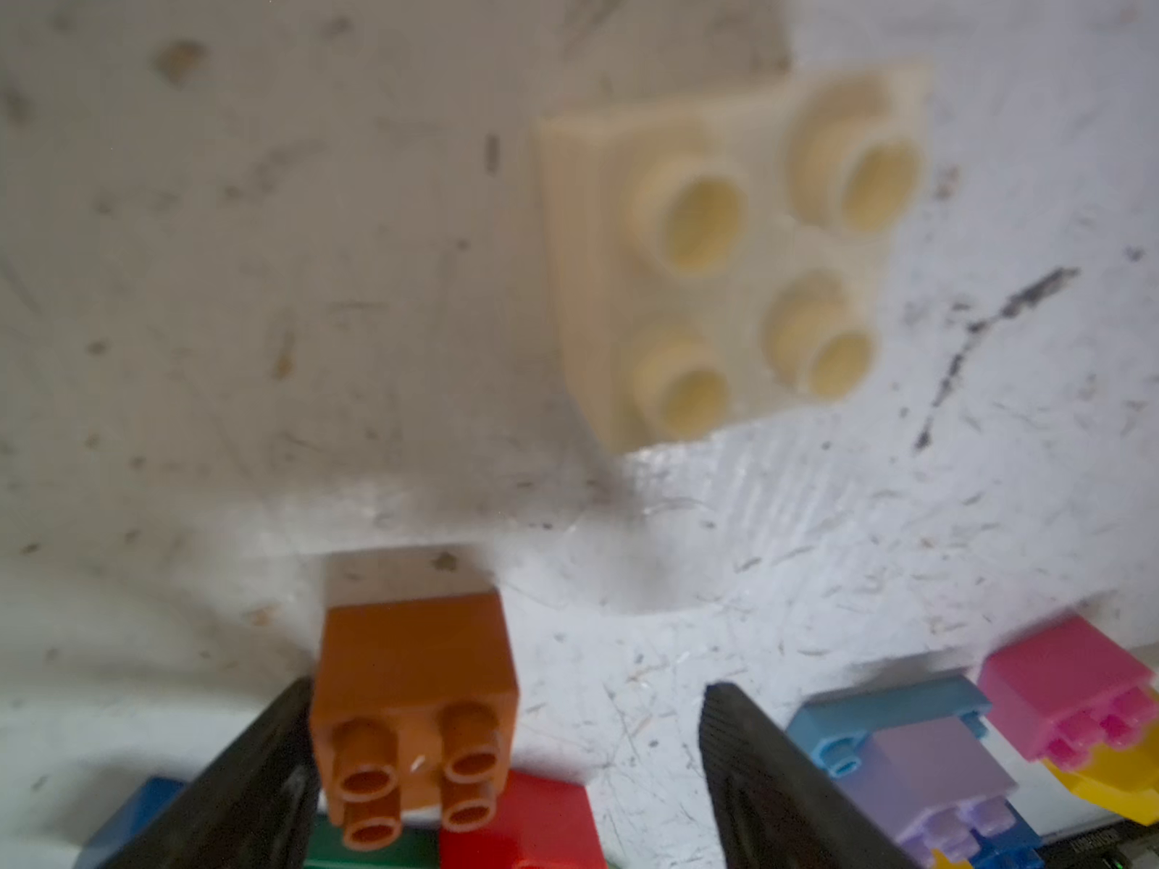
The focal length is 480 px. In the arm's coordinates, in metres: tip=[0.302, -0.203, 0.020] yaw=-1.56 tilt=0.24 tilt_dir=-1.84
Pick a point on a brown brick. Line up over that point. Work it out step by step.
Brown brick: pixel (417, 715)
Where the gripper would land: (515, 708)
Error right in the image ≈ -0.018 m
Error up in the image ≈ 0.017 m
Image right, in the arm's axes = (cos(yaw), sin(yaw)) = (cos(-1.56), sin(-1.56)) = (0.011, -1.000)
Image up, in the arm's axes = (-sin(yaw), cos(yaw)) = (1.000, 0.011)
Move = error right × image right + error up × image up = -0.018 × (0.011, -1.000) + 0.017 × (1.000, 0.011) = (0.017, 0.018) m
Goal = tip + move = (0.302, -0.203) + (0.017, 0.018) = (0.319, -0.185) m
Length of the move = √(0.017² + 0.018²) = 0.025 m
Already lined up (within 0.02 m)? 0.025 ≥ 0.02, so no
